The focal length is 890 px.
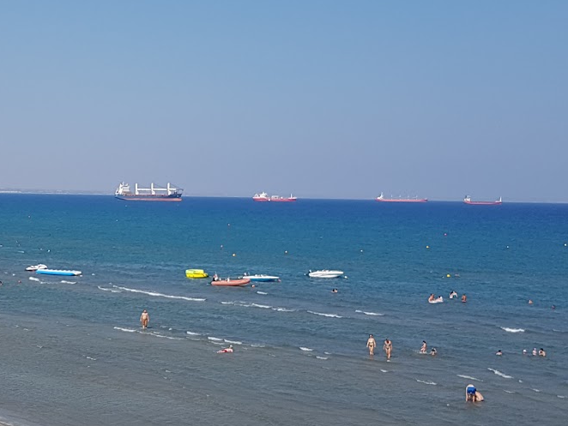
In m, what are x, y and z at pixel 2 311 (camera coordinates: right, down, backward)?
(-21.99, 7.82, -67.03)

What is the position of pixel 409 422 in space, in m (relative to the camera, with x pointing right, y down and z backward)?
(5.20, 9.00, -40.06)

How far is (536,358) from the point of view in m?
56.8

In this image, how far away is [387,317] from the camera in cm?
7090

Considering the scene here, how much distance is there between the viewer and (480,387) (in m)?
48.0

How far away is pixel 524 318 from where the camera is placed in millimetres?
74055

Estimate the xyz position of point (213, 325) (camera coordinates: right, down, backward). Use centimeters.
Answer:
(-518, 805, -6367)

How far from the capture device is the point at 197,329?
202 ft

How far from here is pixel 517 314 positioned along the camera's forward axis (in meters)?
76.3

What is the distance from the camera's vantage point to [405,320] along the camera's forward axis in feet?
230

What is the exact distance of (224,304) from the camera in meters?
74.9

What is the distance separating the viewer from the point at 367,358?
53756 mm
